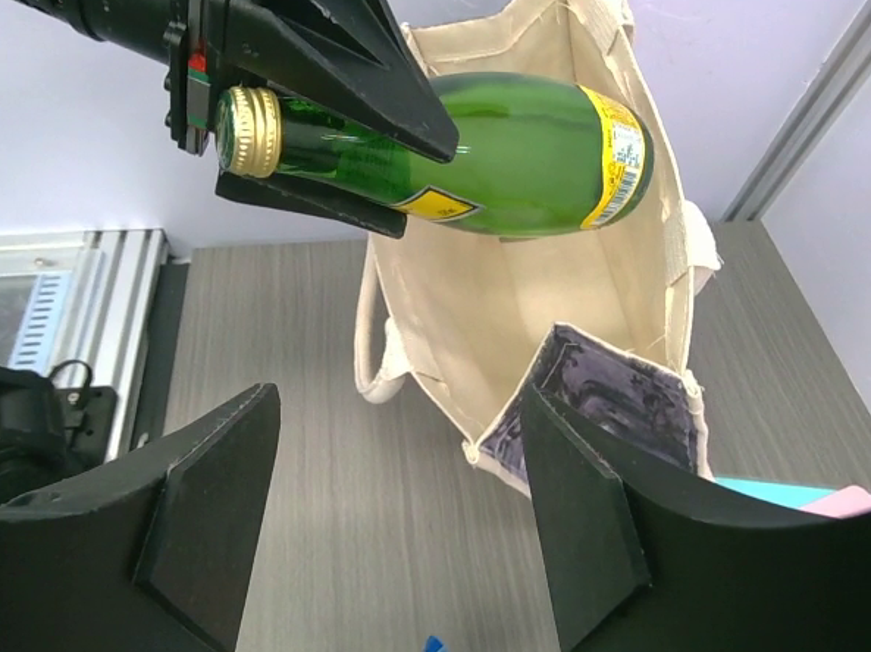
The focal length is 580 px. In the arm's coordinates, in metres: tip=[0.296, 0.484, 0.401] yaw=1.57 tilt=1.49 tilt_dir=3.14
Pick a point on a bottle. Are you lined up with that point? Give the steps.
Bottle: at (555, 160)
Spot straight below the gripper: (380, 623)
Error right in the image ≈ 0.062 m
Error up in the image ≈ 0.115 m
Image right, in the arm's axes = (cos(yaw), sin(yaw)) = (cos(1.57), sin(1.57)) = (0.001, 1.000)
Image up, in the arm's axes = (-sin(yaw), cos(yaw)) = (-1.000, 0.001)
Move = error right × image right + error up × image up = 0.062 × (0.001, 1.000) + 0.115 × (-1.000, 0.001) = (-0.115, 0.062) m
Target = tip + move = (0.296, 0.484) + (-0.115, 0.062) = (0.181, 0.546) m
Distance to move = √((-0.115)² + 0.062²) = 0.131 m
Lined up (within 0.02 m)? 0.131 ≥ 0.02, so no
